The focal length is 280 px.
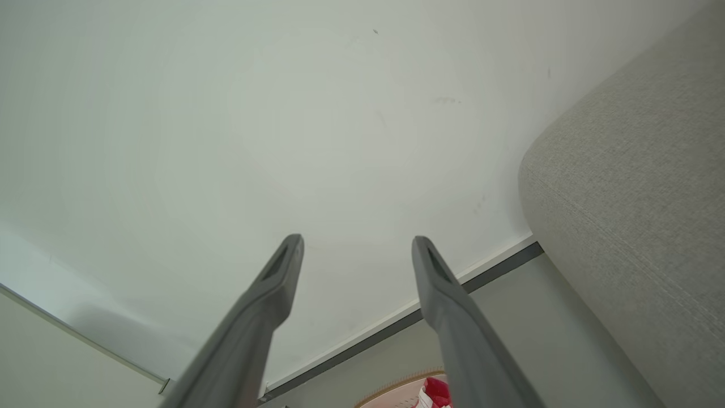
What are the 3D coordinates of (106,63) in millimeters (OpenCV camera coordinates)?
(-463, -300, 486)

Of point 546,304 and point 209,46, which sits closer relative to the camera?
point 209,46

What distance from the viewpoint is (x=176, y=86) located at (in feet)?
1.65

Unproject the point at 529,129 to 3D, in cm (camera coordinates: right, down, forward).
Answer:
(32.5, -18.2, 50.8)

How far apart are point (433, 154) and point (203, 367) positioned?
546 mm

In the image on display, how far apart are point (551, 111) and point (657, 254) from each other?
0.39m

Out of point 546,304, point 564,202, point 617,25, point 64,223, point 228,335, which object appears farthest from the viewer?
point 64,223

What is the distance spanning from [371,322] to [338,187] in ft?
1.42

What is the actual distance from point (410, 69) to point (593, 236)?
1.239 feet

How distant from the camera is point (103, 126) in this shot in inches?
21.63

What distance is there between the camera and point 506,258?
25.22 inches

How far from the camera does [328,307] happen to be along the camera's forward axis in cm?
78.3

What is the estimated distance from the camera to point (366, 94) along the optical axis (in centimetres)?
49.5

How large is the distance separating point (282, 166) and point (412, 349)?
1.881ft

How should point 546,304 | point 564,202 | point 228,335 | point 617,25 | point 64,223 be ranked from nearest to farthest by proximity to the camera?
point 228,335 < point 564,202 < point 617,25 < point 546,304 < point 64,223

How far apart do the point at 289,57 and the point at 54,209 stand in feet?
2.36

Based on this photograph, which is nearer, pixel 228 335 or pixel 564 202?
pixel 228 335

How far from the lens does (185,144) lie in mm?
561

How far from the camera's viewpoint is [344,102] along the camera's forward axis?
50.4 centimetres

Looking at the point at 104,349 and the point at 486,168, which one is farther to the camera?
the point at 104,349

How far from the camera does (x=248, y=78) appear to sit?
49.1 cm

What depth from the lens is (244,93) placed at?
1.660ft

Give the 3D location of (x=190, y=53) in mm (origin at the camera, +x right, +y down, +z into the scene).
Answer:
(-295, -304, 474)
